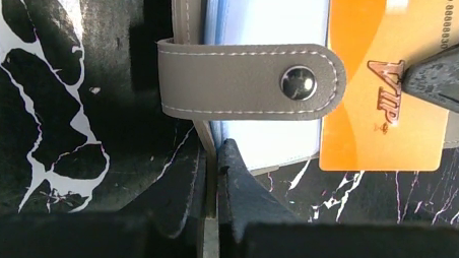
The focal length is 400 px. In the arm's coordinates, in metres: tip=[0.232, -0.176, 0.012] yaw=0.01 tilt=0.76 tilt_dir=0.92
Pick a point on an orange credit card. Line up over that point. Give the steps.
Orange credit card: at (393, 20)
Going straight down, the gripper lands at: (203, 142)
Gap right in the picture ≈ 0.074 m
Gap up in the picture ≈ 0.046 m
Picture right, in the arm's axes = (cos(yaw), sin(yaw)) = (cos(0.01), sin(0.01)) = (1.000, 0.010)
Picture up, in the arm's axes = (-sin(yaw), cos(yaw)) = (-0.010, 1.000)
Move = gap right × picture right + gap up × picture up = 0.074 × (1.000, 0.010) + 0.046 × (-0.010, 1.000) = (0.074, 0.047) m
Target = tip + move = (0.232, -0.176) + (0.074, 0.047) = (0.306, -0.129) m
Length of the move = √(0.074² + 0.047²) = 0.088 m
Lined up before the move (within 0.02 m)? 0.088 ≥ 0.02, so no
